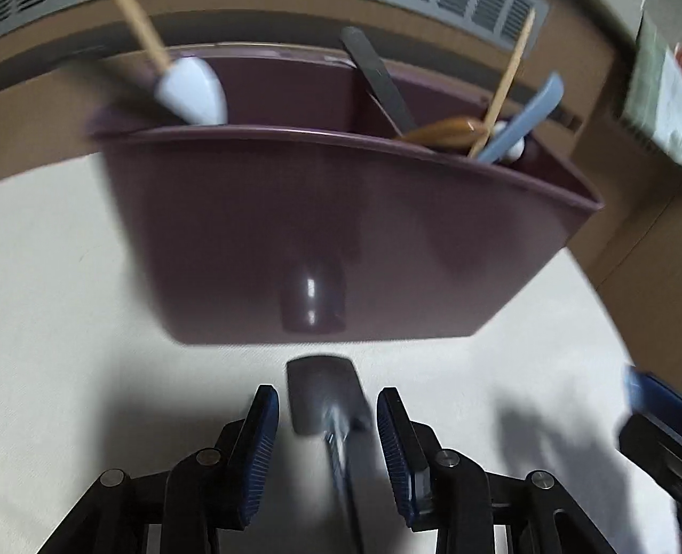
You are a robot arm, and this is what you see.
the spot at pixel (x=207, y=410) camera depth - 12.0cm.
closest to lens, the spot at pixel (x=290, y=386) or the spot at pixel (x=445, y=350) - The spot at pixel (x=290, y=386).
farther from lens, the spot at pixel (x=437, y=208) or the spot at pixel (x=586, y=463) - The spot at pixel (x=586, y=463).
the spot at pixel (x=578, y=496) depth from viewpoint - 12.2cm.
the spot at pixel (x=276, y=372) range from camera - 13.9cm.
